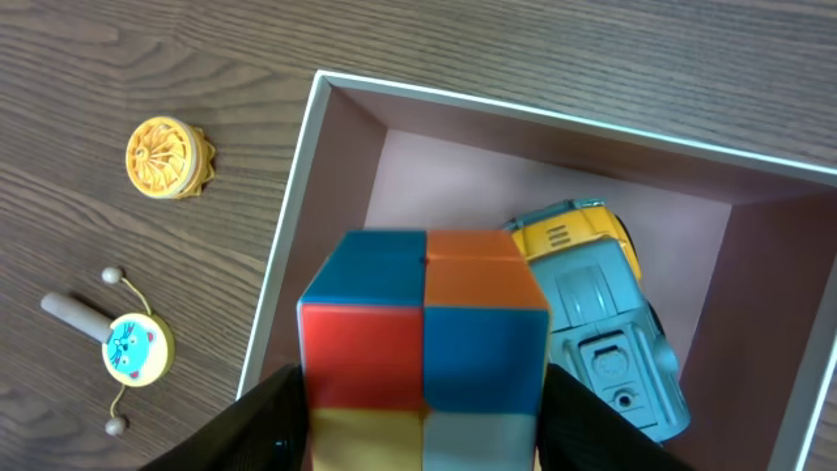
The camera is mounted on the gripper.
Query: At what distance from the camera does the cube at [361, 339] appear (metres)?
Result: Somewhere near 0.086 metres.
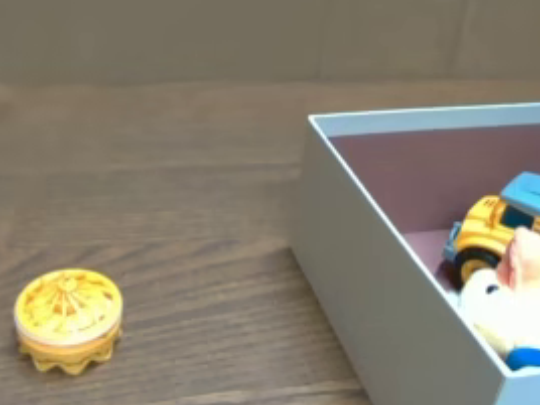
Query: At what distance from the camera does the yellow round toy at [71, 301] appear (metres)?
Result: Somewhere near 0.318 metres.
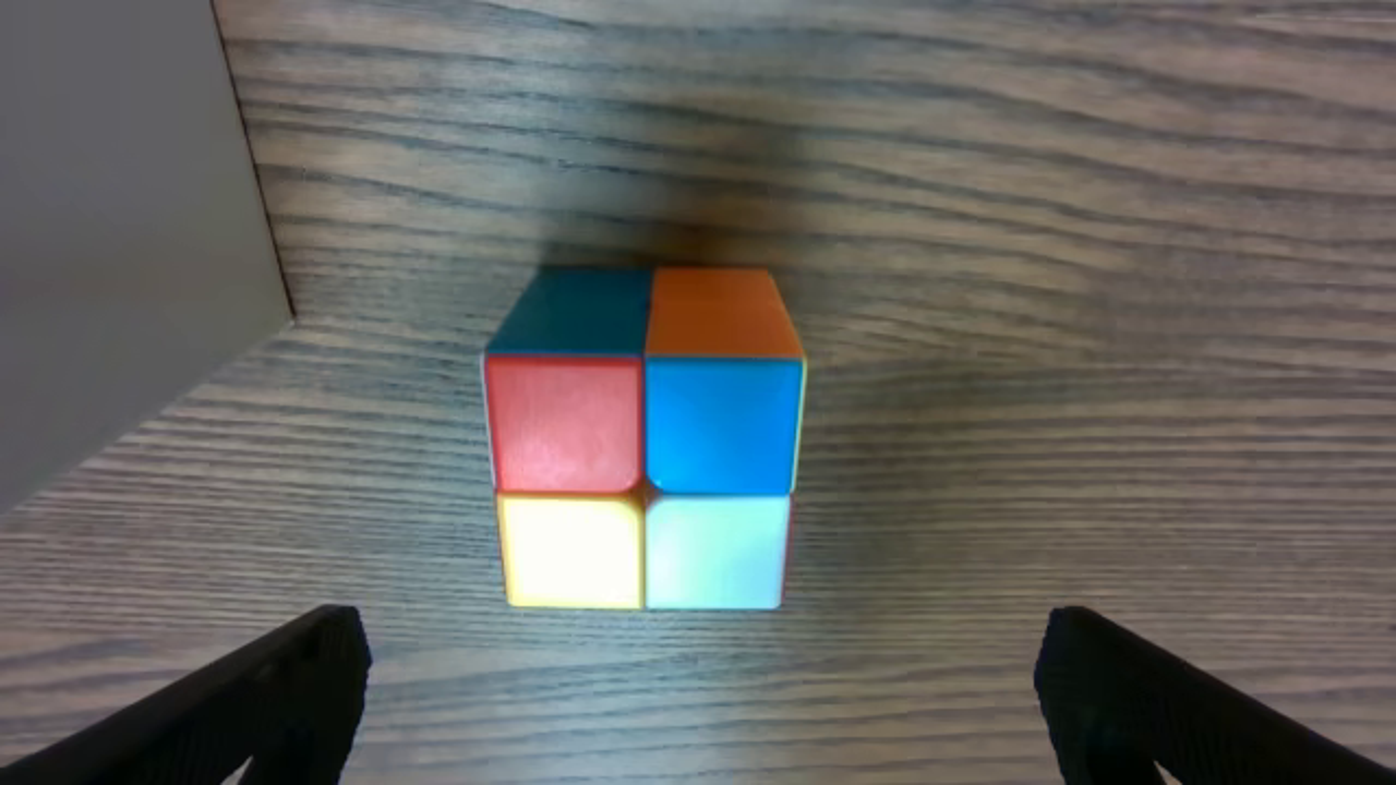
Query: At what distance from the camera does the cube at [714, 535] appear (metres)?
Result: Somewhere near 0.120 metres.
